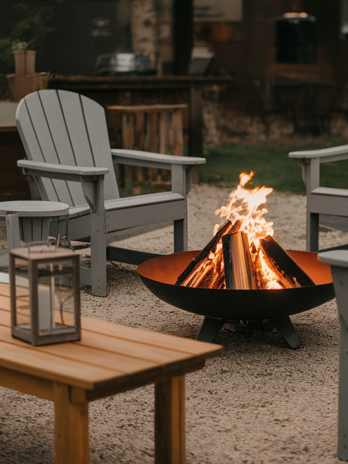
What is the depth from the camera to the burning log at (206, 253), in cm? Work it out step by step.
Edges: (175, 283), (240, 220)
Real size across the view ≈ 36.5 cm
Apparent size = sqrt((240 - 175)^2 + (283 - 220)^2) = 91 px
Focal length ≈ 870 px
Distance = focal length * real size / apparent size = 870 * 36.5 / 91 = 349.0 cm
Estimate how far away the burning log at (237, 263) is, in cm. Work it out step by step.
Edges: (238, 231), (244, 289)
Real size across the view ≈ 23.0 cm
Apparent size = sqrt((244 - 238)^2 + (289 - 231)^2) = 58 px
Distance = focal length * real size / apparent size = 870 * 23.0 / 58 = 345.0 cm
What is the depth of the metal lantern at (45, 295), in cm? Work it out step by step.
Edges: (44, 245), (44, 344)
Real size across the view ≈ 25.8 cm
Apparent size = 344 - 245 = 99 px
Distance = focal length * real size / apparent size = 870 * 25.8 / 99 = 226.7 cm
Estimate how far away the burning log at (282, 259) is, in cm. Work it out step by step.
Edges: (260, 239), (305, 286)
Real size across the view ≈ 26.1 cm
Apparent size = sqrt((305 - 260)^2 + (286 - 239)^2) = 65 px
Distance = focal length * real size / apparent size = 870 * 26.1 / 65 = 349.3 cm
